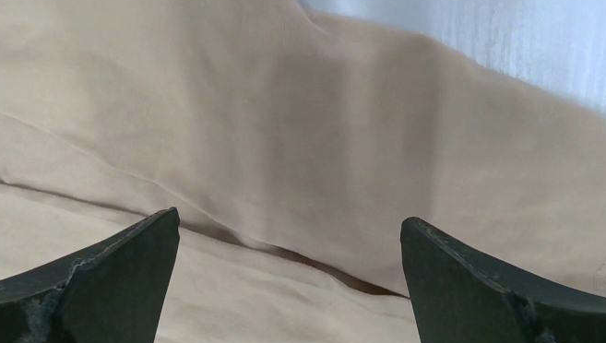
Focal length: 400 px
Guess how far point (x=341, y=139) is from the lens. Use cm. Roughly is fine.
Depth: 18 centimeters.
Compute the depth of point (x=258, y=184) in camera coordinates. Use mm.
Around 188 millimeters.
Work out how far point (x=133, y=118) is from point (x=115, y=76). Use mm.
Estimated: 21 millimeters.
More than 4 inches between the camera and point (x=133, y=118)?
Yes.
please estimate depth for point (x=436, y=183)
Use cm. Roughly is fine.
17 centimeters or so.
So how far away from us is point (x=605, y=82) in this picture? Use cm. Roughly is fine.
Point (x=605, y=82) sits about 15 centimeters away.
